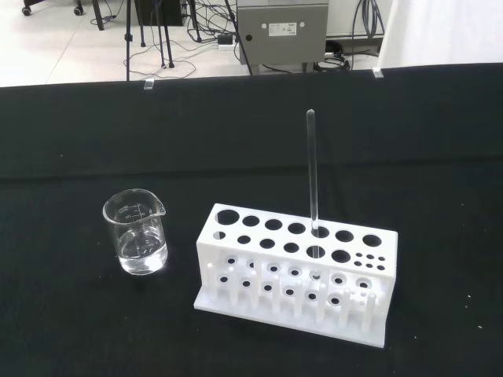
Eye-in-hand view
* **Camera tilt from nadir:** 49 degrees
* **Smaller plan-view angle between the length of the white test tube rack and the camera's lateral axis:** 14 degrees
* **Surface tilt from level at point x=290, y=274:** 82 degrees
